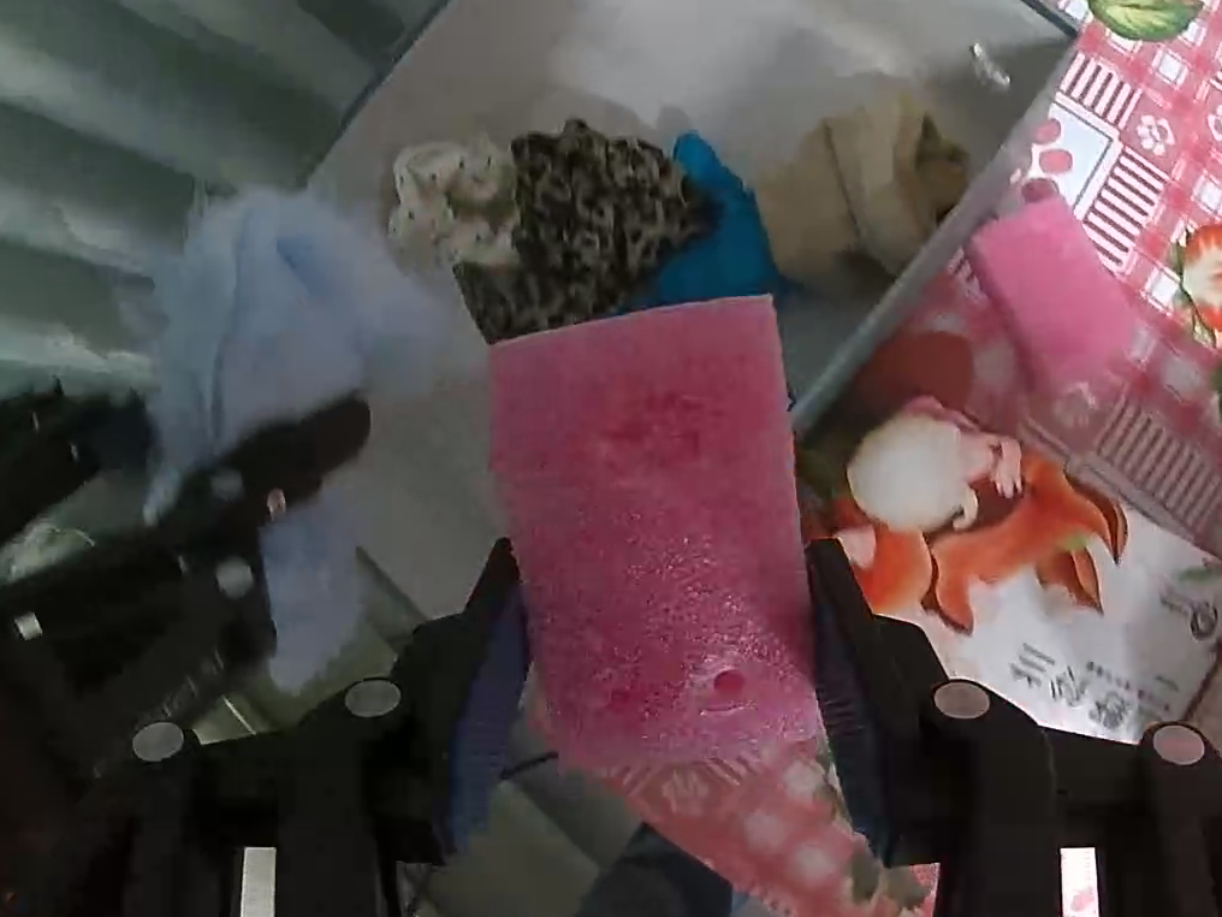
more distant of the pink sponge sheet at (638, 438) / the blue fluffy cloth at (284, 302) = blue fluffy cloth
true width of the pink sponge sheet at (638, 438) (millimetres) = 41
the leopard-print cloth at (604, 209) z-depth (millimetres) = 278
